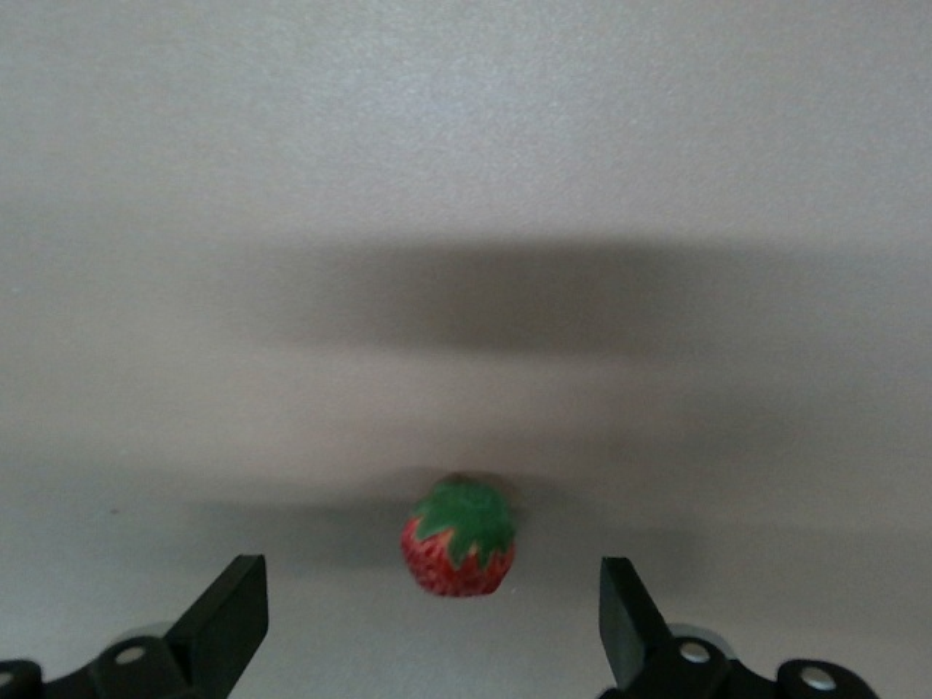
### Estimate how far from the lens the strawberry at (457,538) is. Measure in metres. Tell me briefly.
The range from the camera to the strawberry at (457,538) is 0.150 metres.

### How wide does the strawberry at (457,538) measure? Measure in metres. Tell me briefly.
The width across the strawberry at (457,538) works out to 0.031 metres.

